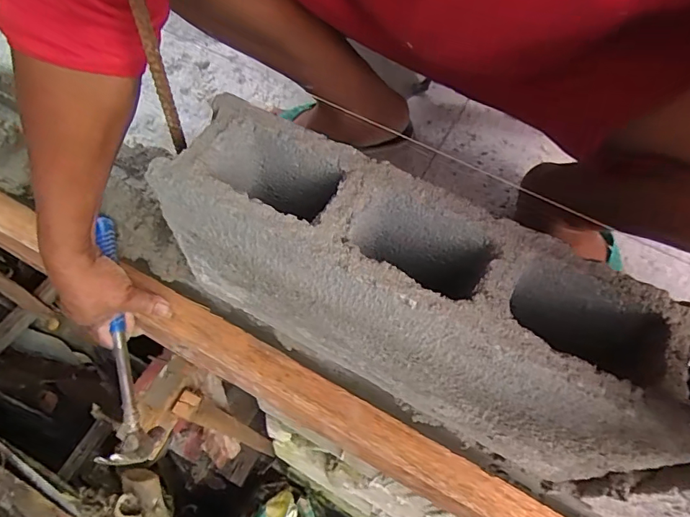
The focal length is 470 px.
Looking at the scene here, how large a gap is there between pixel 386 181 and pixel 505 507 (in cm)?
33.6

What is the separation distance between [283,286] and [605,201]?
10.30 inches

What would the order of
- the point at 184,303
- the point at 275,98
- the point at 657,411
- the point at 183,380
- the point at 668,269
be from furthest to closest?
the point at 183,380
the point at 275,98
the point at 668,269
the point at 184,303
the point at 657,411

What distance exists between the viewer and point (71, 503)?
1.448 meters

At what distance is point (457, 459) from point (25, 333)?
238.0cm

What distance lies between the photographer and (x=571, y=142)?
362 millimetres

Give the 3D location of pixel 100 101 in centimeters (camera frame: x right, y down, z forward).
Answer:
(-19.6, -12.6, 36.9)

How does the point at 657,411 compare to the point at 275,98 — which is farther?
the point at 275,98

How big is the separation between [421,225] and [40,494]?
1.785 m

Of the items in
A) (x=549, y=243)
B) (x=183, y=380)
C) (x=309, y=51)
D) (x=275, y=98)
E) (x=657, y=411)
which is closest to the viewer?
(x=657, y=411)

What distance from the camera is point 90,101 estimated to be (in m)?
0.364

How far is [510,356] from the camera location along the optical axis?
276mm

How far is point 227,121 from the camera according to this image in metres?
0.347

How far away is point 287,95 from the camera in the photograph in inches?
27.81

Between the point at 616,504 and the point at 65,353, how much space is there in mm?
2491

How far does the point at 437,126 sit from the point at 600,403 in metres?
0.507

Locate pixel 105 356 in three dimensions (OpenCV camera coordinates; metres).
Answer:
(-0.992, 0.405, 1.914)

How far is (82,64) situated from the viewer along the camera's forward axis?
322mm

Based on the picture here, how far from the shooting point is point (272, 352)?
51.3cm

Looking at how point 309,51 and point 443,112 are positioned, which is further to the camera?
point 443,112

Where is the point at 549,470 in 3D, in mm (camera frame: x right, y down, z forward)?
(174, 180, 401)

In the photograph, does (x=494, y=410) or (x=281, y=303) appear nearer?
(x=494, y=410)

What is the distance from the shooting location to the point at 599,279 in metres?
0.305
